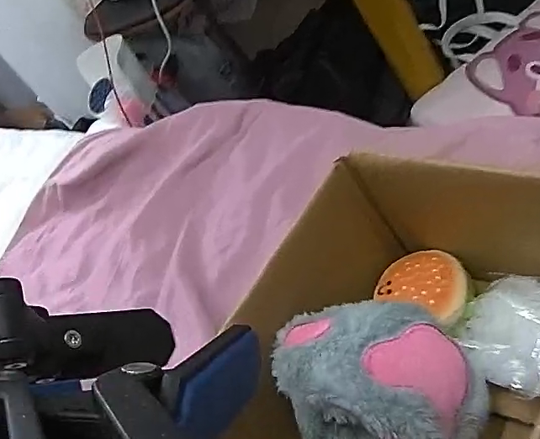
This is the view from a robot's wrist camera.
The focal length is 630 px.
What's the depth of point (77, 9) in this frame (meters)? Depth: 1.42 meters.
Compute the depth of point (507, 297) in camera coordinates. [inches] I'd say 10 inches.
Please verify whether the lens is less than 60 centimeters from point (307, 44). no
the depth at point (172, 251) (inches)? About 20 inches.
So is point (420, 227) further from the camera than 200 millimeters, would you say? yes
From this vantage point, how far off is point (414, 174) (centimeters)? That's 29 centimeters.
